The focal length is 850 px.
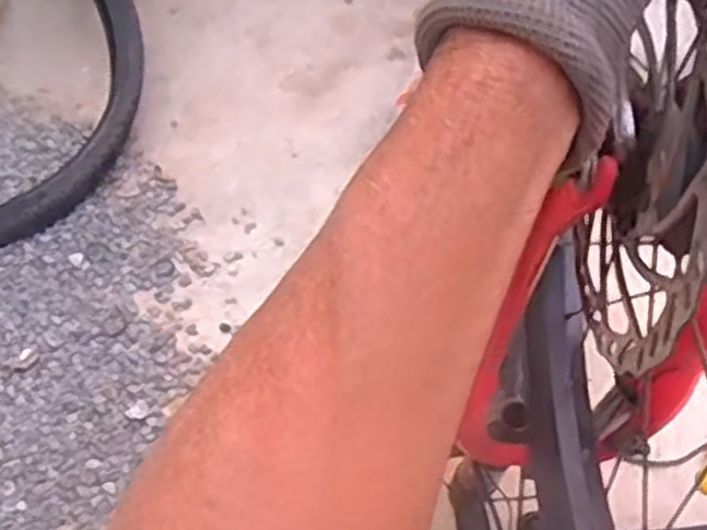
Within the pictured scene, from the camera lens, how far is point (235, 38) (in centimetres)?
133.0

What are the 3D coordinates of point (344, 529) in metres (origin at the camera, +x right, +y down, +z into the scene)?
(-0.002, 0.063, 0.199)

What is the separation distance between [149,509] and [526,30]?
0.475 ft

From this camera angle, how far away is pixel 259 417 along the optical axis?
205 millimetres

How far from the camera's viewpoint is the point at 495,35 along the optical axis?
0.693 ft

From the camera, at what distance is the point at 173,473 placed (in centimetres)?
20.6

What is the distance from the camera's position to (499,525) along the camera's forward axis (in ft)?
2.476

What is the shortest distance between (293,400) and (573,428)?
355mm

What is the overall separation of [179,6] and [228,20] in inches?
3.69

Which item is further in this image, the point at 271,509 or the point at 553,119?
the point at 553,119

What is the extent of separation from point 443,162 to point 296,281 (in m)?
0.046

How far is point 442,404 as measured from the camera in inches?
8.46

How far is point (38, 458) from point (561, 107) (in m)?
0.892

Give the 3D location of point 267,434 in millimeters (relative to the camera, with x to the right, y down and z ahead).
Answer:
(-21, 41, 203)

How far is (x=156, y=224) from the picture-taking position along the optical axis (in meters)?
1.151

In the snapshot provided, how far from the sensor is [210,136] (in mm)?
1231

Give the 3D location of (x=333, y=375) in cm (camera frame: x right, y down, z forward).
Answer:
(-0.5, 2.7, 20.4)

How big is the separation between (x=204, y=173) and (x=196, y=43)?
10.22 inches

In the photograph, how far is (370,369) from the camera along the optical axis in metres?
0.204
